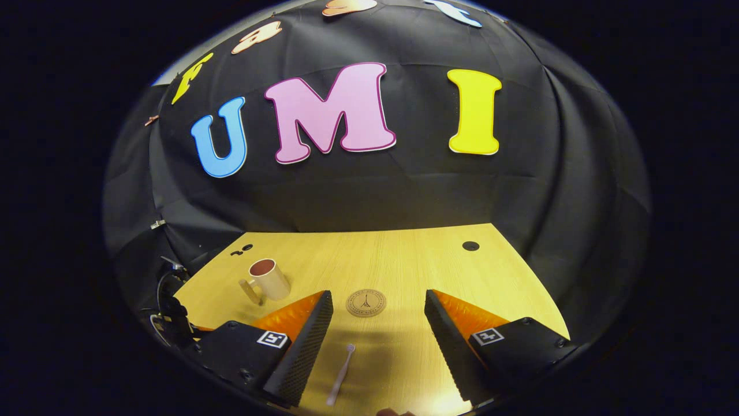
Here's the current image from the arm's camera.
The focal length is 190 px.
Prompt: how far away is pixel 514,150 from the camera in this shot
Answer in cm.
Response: Roughly 42.4 cm.

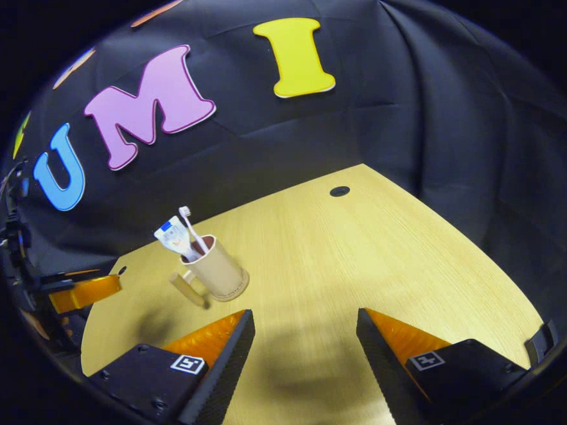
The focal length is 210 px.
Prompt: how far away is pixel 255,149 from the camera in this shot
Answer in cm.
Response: Roughly 54.5 cm.

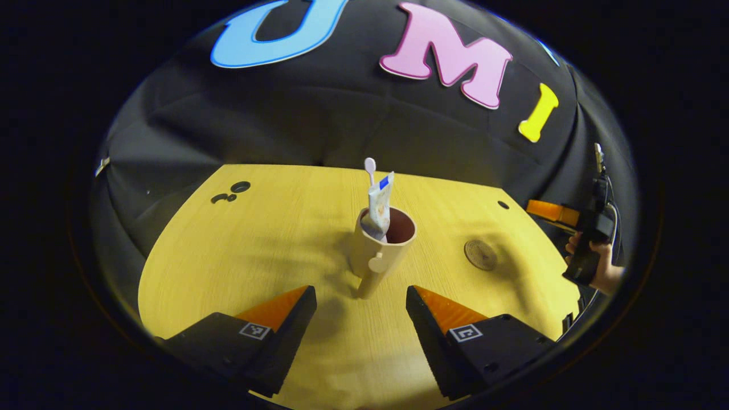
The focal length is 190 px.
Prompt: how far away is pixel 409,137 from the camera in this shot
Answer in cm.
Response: Roughly 42.7 cm.

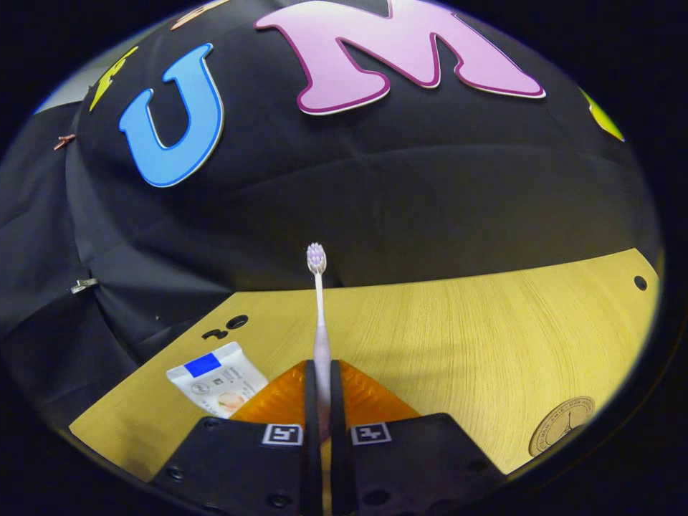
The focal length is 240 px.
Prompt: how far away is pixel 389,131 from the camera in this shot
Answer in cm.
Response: Roughly 25.1 cm.

